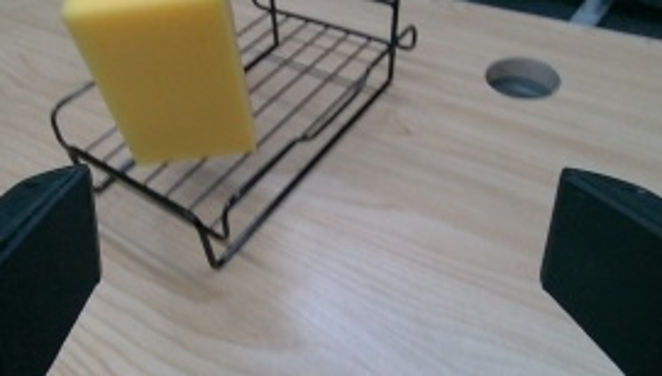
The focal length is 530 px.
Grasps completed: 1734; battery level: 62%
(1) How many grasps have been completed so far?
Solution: 1734 grasps
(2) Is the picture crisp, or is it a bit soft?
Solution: It's a bit soft, with fine details looking blurry.
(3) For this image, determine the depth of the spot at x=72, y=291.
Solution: That's 8.1 centimeters.
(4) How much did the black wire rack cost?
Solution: The photo gives no way to tell what the rack cost.
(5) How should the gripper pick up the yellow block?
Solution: Gently, by its opposite sides.
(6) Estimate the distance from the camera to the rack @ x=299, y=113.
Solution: Close to 37.4 centimeters.
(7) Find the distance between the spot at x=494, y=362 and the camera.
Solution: It's about 24.9 centimeters away.
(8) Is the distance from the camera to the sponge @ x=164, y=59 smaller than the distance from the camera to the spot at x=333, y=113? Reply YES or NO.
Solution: YES.
